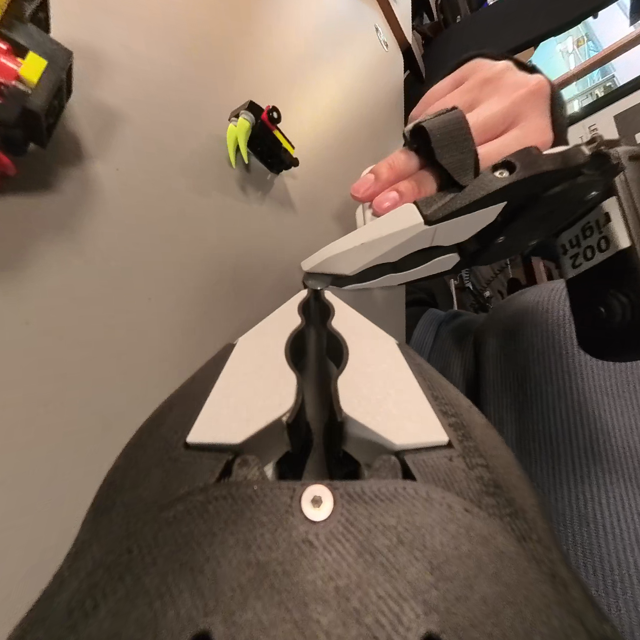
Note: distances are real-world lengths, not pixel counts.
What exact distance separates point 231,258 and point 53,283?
0.208 feet

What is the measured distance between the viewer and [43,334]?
7.8 centimetres

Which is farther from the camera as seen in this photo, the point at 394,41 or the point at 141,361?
the point at 394,41

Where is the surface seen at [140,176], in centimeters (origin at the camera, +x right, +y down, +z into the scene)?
(-7.1, -5.7, 10.6)

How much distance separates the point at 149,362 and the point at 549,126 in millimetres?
216

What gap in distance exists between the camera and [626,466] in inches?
6.22

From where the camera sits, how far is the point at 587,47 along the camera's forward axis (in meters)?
4.206

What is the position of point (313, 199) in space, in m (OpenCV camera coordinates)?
(-0.005, -0.084, 0.186)

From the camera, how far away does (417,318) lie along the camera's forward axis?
0.353 metres

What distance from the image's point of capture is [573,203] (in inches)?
5.50

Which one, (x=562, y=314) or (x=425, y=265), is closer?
(x=425, y=265)

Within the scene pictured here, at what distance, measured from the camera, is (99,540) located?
4.9 cm

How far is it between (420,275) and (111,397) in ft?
0.566

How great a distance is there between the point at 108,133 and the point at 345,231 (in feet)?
0.480

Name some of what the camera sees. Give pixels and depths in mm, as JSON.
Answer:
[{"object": "pale table", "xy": [145, 263], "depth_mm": 101}]

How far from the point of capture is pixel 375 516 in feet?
0.159

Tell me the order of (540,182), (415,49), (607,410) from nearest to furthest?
(540,182) → (607,410) → (415,49)

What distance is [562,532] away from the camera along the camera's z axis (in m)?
0.158
